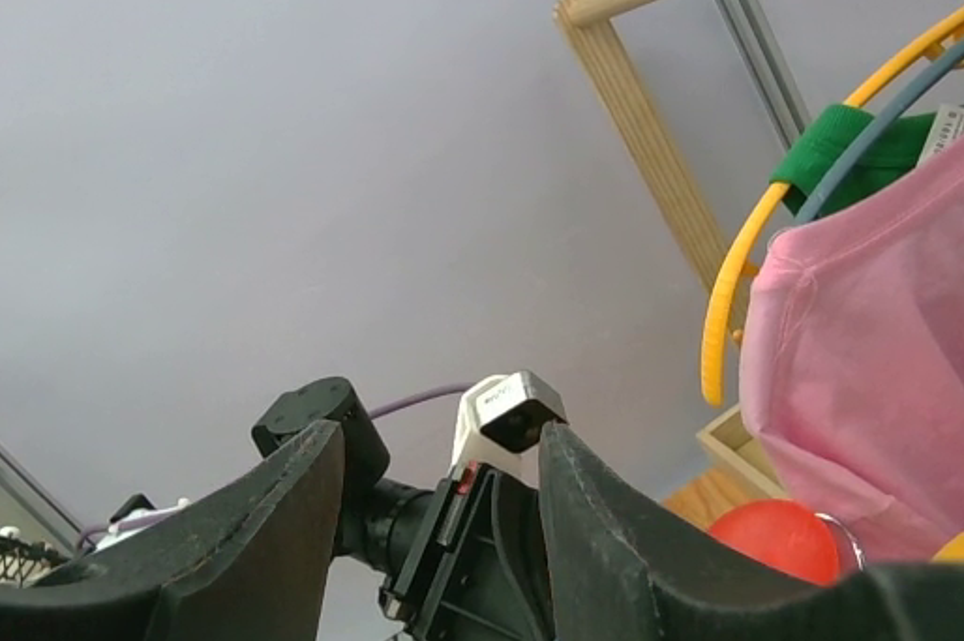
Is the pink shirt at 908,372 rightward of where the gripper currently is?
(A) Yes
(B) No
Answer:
(A)
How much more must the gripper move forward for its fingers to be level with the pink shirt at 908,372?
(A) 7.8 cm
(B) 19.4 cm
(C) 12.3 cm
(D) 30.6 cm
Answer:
(C)
